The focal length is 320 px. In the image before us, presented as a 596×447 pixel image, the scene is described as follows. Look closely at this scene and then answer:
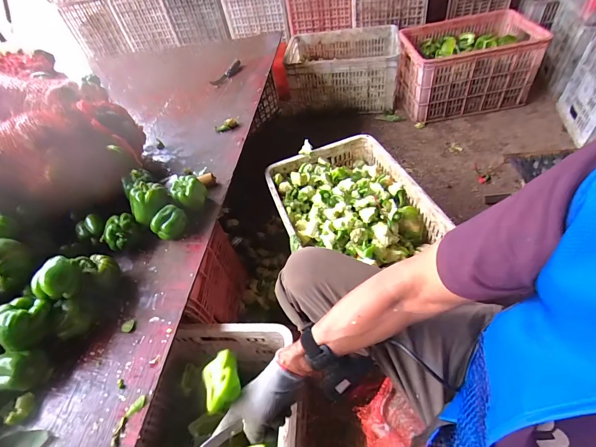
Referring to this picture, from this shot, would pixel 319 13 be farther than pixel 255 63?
Yes

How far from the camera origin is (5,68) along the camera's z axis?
4.697 ft

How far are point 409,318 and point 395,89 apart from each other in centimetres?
128.3

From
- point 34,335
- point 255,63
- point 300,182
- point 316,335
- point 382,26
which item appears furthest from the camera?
point 382,26

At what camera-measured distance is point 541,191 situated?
25.5 cm

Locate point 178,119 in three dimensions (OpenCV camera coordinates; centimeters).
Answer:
(-40.3, -35.3, 109.8)

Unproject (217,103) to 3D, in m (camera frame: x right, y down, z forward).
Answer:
(-0.274, -0.410, 1.111)

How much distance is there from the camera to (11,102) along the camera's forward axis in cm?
75.6

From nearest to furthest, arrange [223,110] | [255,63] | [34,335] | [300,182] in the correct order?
1. [34,335]
2. [300,182]
3. [223,110]
4. [255,63]

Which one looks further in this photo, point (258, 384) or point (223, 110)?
point (223, 110)

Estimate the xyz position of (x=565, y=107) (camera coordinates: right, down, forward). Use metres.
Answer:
(1.078, -0.469, 1.309)

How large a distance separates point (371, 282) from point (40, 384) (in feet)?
1.98

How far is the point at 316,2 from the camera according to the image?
1.47m

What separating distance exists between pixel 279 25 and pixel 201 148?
106.0 cm

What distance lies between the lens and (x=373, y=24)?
4.765ft

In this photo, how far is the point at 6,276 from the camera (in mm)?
591

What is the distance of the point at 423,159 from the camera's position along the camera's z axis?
1.28 meters

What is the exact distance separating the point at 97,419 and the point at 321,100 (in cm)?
134.0

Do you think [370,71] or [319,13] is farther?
[319,13]

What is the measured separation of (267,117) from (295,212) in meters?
0.86

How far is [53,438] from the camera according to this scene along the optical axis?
52.1cm

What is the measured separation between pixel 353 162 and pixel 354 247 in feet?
1.19

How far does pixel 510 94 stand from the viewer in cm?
132.6
